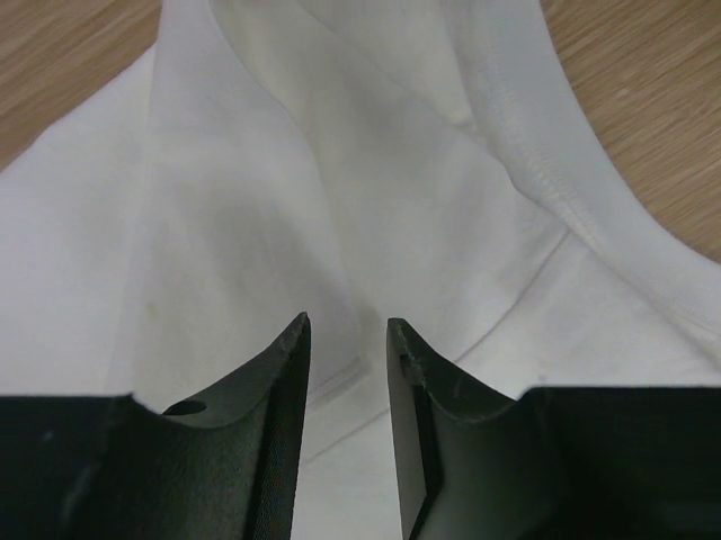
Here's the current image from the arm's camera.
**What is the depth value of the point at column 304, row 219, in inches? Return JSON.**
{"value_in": 6.6}

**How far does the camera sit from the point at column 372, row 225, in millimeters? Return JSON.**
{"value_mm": 171}

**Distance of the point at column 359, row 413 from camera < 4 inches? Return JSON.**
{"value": false}

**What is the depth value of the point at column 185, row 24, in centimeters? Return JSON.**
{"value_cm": 16.4}

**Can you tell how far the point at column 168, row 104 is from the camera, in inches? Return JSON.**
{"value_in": 6.4}

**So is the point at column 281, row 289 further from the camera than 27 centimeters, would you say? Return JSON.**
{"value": false}

